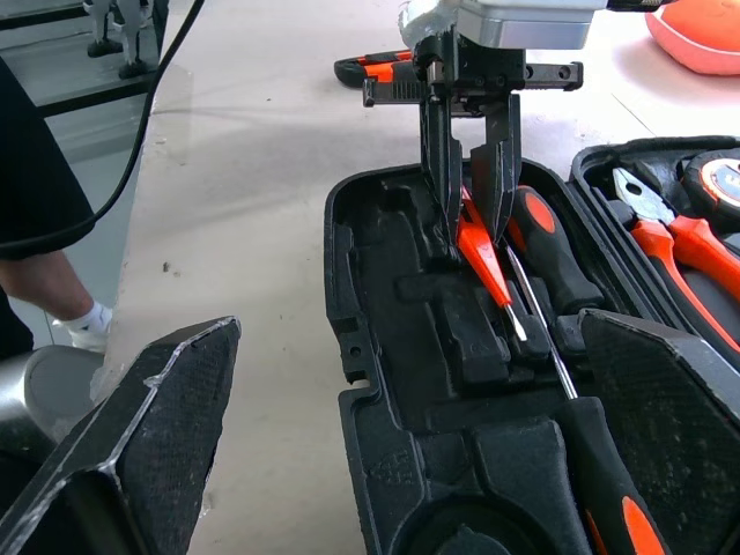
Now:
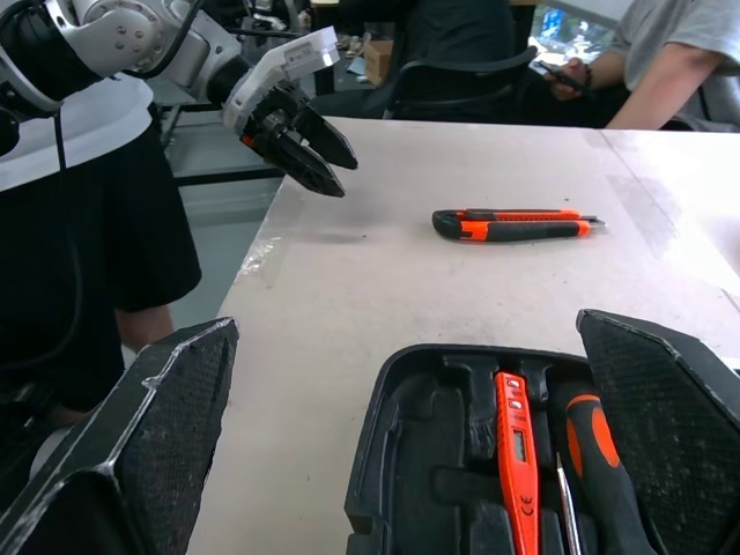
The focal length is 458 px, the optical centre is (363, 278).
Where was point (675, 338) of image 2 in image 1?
on the gripper
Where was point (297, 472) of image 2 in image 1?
[268, 315]
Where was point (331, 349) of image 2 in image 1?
[267, 207]
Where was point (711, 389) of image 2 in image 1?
on the gripper
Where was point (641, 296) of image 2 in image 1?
[542, 108]
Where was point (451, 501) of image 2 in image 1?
[419, 297]
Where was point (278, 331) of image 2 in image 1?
[205, 202]
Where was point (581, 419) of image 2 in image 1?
[515, 205]
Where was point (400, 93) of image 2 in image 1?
out of view
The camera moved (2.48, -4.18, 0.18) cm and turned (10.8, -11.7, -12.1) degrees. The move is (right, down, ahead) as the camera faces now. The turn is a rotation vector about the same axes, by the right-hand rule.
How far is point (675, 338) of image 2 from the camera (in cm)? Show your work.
In image 1: it moves with the camera, so can't triangulate
Depth by eye: about 7.4 cm
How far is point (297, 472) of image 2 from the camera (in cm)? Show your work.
In image 1: (268, 315)
Lens distortion: small
With the camera's turn undone = (268, 315) rotated by (-10.8, 11.7, 12.1) degrees = (346, 391)
Parallax in y = 391 - 472 = -81 px
Pixels from centre = 391 - 278 = 113 px
Depth = (focal length * move down - pixels from centre * move ahead) / parallax = (458 * (-4.18) - 113 * 0.18) / (-81) = (-1914.44 - 20.34) / (-81) = -1934.78 / (-81) = 23.9 cm
